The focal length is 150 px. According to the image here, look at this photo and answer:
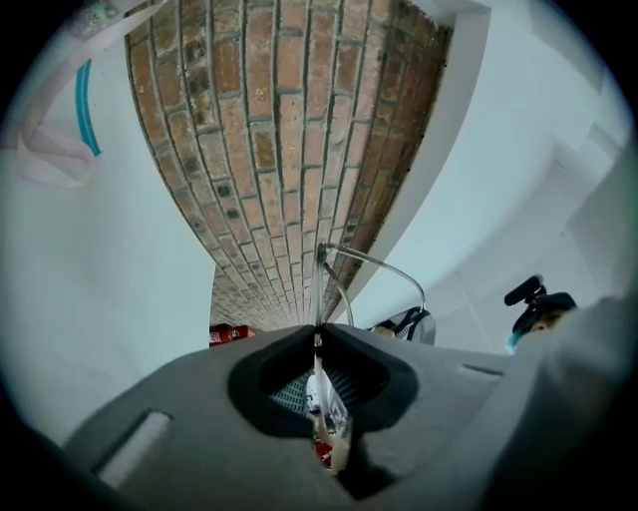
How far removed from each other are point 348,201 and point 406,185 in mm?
194

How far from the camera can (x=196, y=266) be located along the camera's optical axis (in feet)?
1.31

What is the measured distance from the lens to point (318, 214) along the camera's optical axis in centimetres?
49.7

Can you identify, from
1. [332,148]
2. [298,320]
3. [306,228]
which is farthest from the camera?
[298,320]

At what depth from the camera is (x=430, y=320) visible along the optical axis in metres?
0.14

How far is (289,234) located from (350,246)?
31.2 centimetres

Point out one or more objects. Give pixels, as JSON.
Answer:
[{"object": "glasses", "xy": [320, 283]}]

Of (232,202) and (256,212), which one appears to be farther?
(256,212)

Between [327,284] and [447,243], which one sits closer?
[447,243]

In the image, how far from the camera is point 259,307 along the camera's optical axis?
1022 mm

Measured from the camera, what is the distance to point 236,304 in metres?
0.89

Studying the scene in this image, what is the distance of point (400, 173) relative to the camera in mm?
435

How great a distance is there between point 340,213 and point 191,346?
0.62 metres

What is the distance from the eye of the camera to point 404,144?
35.2 centimetres

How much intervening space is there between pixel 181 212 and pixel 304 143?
1.254 ft

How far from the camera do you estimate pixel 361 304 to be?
1.04 meters

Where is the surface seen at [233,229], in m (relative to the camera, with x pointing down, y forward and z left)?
(-0.080, 0.440, 0.273)

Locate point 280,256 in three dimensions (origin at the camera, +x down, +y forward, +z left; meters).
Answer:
(0.013, 0.624, 0.164)
